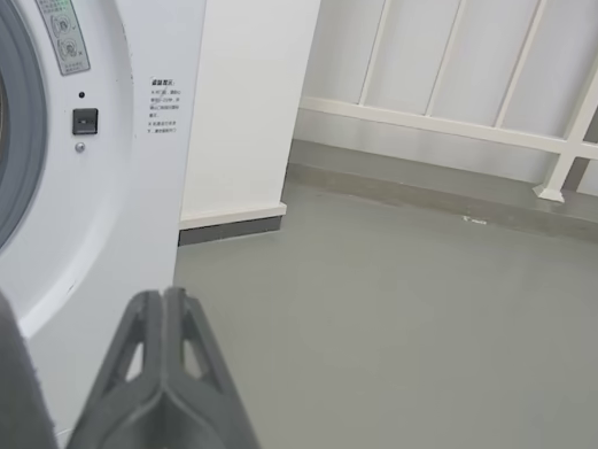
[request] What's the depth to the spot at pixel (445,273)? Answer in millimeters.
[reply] 1395
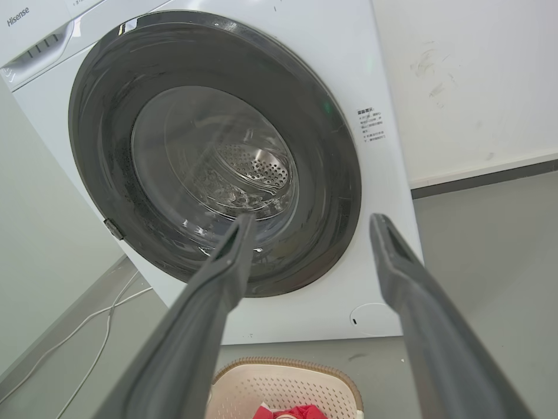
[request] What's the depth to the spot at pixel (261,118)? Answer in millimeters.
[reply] 464
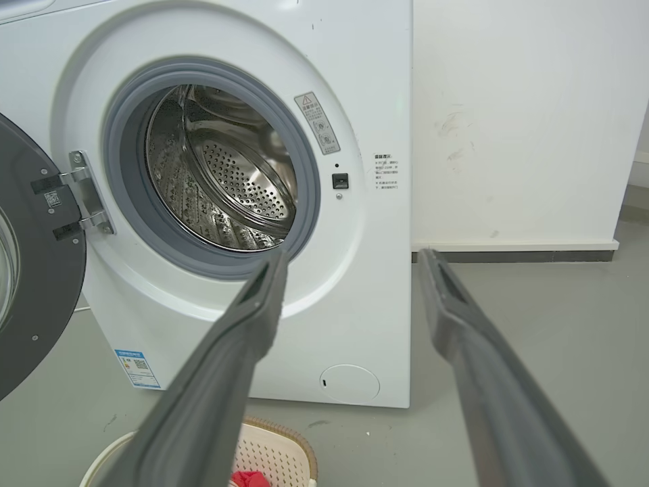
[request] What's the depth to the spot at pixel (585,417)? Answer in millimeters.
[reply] 607
